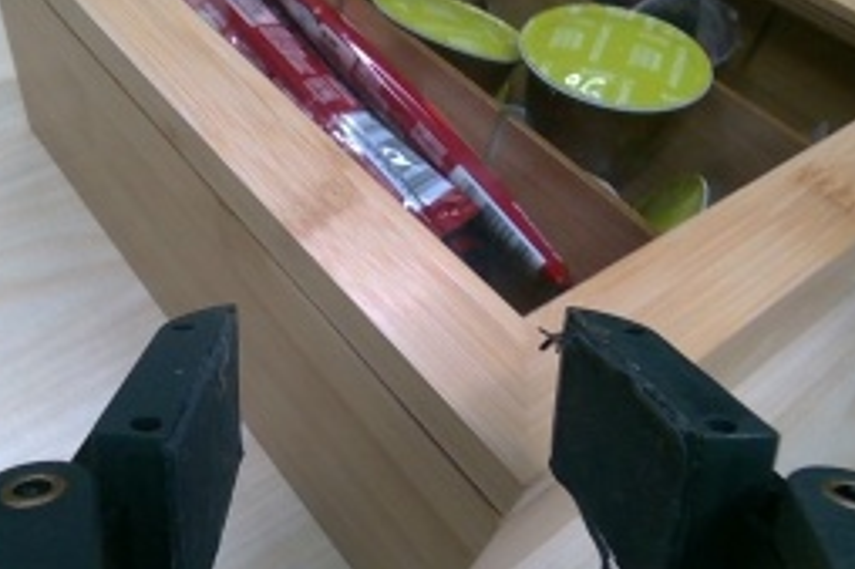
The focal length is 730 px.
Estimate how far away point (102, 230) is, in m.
0.25
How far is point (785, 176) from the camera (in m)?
0.16
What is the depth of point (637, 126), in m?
0.20
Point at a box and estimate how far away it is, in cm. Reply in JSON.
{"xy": [422, 442], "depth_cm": 12.9}
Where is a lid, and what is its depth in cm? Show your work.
Pixel: (604, 52)
Edges: (522, 30), (709, 86)
Apparent size = sqrt((709 - 522)^2 + (86 - 30)^2) = 195 px
Real size: about 5.3 cm
Depth = focal length * real size / apparent size = 730 * 5.3 / 195 = 19.8 cm
